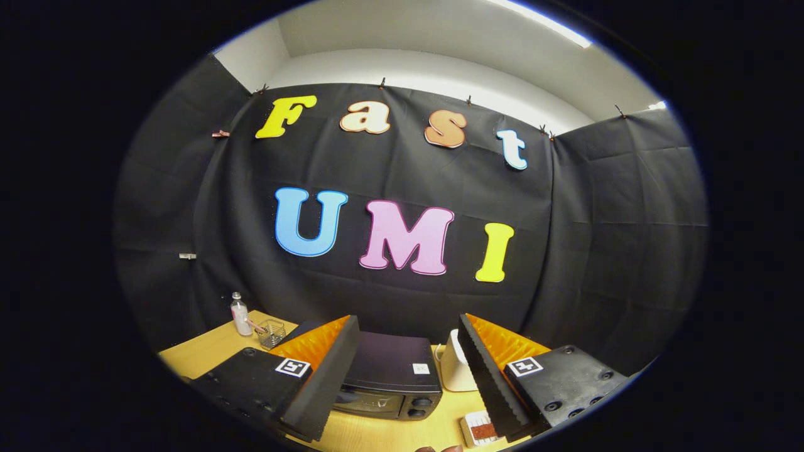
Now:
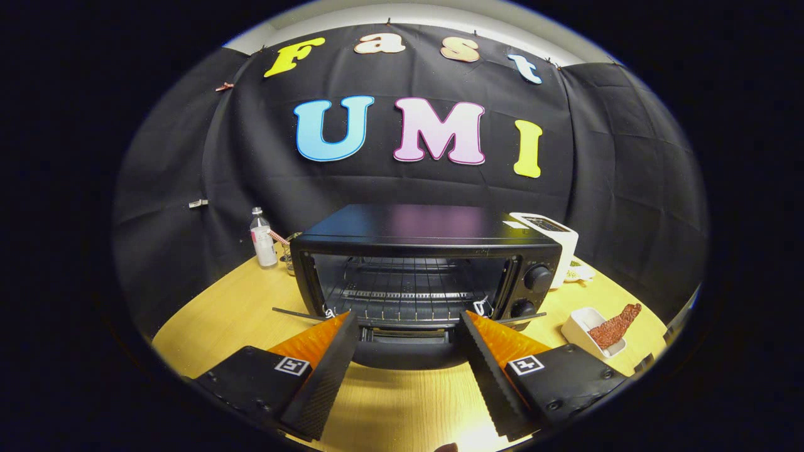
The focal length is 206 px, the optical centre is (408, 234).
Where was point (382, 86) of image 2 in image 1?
[357, 180]
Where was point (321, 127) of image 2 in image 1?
[297, 220]
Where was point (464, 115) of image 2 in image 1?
[431, 224]
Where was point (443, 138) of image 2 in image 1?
[407, 248]
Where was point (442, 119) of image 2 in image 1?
[409, 227]
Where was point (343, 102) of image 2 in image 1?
[319, 195]
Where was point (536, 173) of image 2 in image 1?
[499, 278]
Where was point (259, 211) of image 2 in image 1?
[237, 296]
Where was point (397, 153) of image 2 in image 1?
[362, 260]
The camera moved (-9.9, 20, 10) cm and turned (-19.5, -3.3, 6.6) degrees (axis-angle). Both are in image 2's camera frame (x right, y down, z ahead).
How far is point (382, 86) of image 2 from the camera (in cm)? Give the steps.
Same point in image 1: (357, 180)
Lens distortion: too large to triangulate
Estimated depth ~ 60.6 cm
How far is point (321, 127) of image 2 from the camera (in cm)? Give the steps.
Same point in image 1: (297, 220)
Lens distortion: too large to triangulate
Estimated depth ~ 63.5 cm
